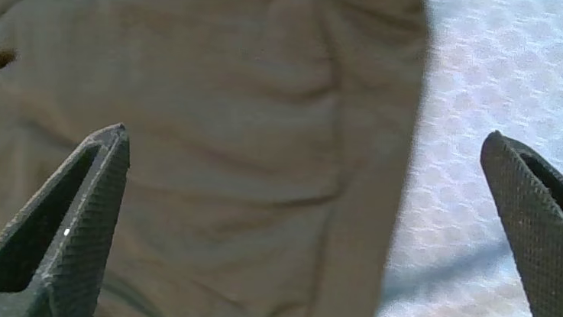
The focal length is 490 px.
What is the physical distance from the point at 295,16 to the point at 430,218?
0.09 meters

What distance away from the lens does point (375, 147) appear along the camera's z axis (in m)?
0.18

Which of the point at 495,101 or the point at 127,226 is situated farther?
the point at 127,226

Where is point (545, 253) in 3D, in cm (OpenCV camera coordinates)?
(4.9, 1.8, 9.3)

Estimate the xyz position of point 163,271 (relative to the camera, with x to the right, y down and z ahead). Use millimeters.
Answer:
(-56, 53, 233)

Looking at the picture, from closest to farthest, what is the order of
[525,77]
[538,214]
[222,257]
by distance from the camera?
1. [538,214]
2. [525,77]
3. [222,257]

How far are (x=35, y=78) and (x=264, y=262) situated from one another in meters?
0.13

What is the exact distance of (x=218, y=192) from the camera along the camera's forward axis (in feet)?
0.68

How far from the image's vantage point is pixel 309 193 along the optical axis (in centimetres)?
19.2

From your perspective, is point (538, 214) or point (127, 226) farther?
point (127, 226)

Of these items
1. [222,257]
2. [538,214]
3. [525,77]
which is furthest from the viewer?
[222,257]

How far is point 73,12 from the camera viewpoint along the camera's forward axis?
207 millimetres

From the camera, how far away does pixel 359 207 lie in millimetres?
188

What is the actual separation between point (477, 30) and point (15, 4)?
0.20m

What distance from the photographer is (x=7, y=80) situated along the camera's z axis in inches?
9.03

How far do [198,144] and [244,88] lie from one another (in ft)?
0.11

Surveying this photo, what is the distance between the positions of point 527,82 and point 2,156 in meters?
0.23

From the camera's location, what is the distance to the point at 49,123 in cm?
22.7

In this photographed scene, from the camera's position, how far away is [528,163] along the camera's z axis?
0.340 feet

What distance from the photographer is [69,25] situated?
0.21 meters

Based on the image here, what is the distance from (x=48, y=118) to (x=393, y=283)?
17.0 cm

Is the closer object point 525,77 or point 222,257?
point 525,77

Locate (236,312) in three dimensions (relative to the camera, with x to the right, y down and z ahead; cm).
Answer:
(-2.0, 6.9, 22.2)
